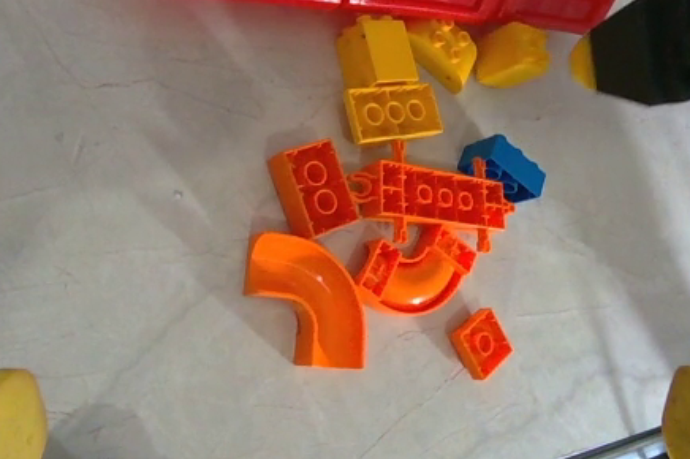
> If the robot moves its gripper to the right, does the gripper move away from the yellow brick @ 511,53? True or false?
False.
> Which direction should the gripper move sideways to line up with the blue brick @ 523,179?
Right.
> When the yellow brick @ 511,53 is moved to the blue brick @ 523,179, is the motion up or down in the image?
Down.
